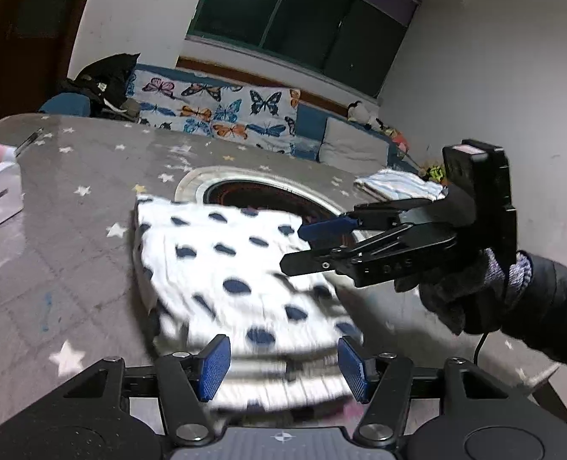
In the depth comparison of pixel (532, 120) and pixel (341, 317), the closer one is pixel (341, 317).
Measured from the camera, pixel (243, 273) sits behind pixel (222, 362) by 0.126 m.
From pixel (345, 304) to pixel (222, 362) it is 0.224 m.
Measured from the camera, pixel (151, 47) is 1.786 m away.
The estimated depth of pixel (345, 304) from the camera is 0.321 m.
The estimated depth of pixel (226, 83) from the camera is 1.950 m.
